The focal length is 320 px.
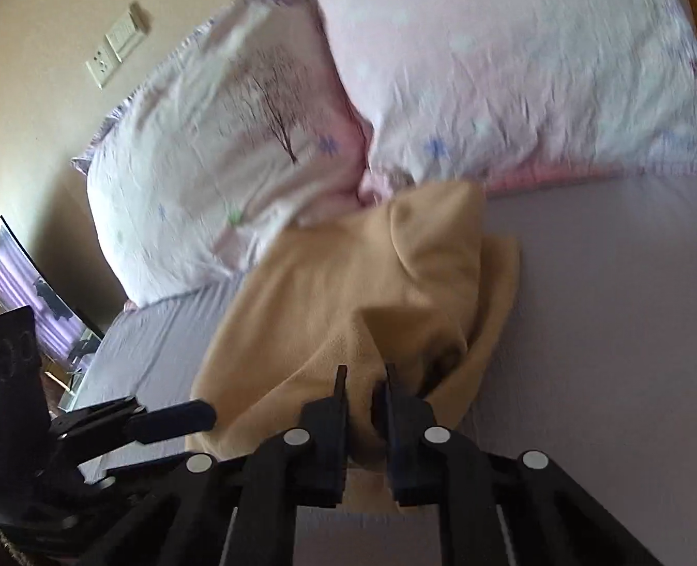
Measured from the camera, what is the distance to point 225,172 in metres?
0.329

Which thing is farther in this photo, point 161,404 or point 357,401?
point 161,404

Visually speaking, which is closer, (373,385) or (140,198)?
(373,385)

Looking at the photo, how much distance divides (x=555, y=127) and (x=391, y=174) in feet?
0.561

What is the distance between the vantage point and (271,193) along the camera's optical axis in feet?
1.113

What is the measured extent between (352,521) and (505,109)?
1.062ft

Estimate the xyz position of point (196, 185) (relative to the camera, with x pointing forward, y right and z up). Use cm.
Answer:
(33.8, -18.3, 11.7)

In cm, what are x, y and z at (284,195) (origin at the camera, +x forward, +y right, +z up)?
(34.0, -7.2, 9.7)

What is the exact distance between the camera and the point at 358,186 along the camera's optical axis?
0.352 metres

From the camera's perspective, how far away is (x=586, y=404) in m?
0.126

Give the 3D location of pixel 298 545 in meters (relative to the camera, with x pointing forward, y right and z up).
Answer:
(0.139, -0.032, -0.154)

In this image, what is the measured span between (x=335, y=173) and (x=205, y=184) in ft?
0.509

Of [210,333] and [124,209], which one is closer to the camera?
[210,333]

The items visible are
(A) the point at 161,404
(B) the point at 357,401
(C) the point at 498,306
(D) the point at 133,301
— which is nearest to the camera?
(B) the point at 357,401

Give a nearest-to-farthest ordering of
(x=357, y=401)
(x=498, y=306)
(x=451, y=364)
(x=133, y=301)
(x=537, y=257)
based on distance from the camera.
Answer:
(x=357, y=401)
(x=451, y=364)
(x=498, y=306)
(x=537, y=257)
(x=133, y=301)

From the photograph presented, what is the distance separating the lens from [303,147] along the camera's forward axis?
0.320m

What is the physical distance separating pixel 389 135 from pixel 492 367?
0.739 feet

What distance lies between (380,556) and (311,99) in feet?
1.278

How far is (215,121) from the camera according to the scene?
29.9 cm

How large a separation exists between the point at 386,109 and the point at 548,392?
263mm

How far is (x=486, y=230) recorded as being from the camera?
265mm

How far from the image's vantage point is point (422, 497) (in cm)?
6.2

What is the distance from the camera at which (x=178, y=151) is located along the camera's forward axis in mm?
318
